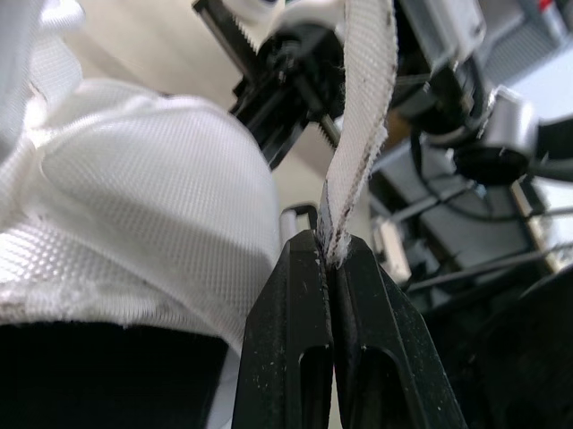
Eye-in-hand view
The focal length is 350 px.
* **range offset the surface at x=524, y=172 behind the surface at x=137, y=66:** 11 cm.
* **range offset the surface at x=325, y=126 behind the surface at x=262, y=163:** 4 cm.
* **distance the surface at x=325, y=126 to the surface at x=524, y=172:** 23 cm.
